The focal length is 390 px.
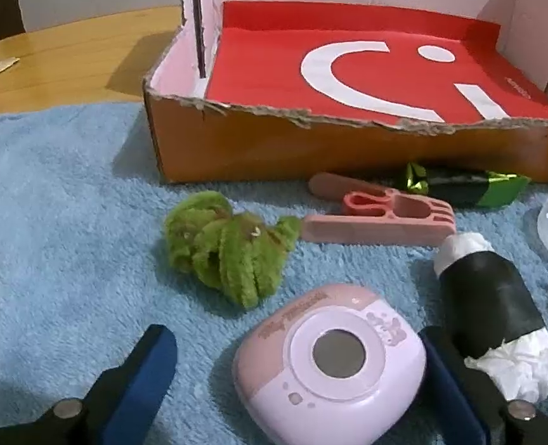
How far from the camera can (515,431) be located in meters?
0.061

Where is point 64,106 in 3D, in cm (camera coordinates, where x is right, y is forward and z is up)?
(-14.4, 23.0, 7.9)

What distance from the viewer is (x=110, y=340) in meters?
0.119

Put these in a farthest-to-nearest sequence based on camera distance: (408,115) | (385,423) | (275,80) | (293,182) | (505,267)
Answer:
(275,80) > (408,115) > (293,182) > (505,267) > (385,423)

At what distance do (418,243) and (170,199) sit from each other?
0.344ft

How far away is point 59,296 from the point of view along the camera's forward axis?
0.426 feet

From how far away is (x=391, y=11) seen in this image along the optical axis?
11.55 inches

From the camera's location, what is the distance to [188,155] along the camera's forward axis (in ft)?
0.516

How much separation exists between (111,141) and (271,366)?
159mm

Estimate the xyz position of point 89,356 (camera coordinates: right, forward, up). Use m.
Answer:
(-0.062, 0.114, -0.044)

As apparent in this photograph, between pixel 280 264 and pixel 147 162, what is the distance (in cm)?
9.7

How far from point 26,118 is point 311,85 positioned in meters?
0.194

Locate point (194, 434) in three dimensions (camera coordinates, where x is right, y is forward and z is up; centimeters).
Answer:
(-2.4, 9.9, -6.1)

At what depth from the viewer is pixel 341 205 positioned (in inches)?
6.29

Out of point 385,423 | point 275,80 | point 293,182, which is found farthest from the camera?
point 275,80

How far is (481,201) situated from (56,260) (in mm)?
183

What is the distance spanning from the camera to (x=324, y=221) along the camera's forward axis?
0.144m

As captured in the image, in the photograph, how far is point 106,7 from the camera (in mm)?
1155

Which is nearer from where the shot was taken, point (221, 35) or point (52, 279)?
point (52, 279)

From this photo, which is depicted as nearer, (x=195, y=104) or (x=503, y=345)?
(x=503, y=345)

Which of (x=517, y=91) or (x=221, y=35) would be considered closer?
(x=517, y=91)

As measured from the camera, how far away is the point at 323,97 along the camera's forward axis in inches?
8.69

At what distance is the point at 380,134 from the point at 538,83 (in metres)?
0.235
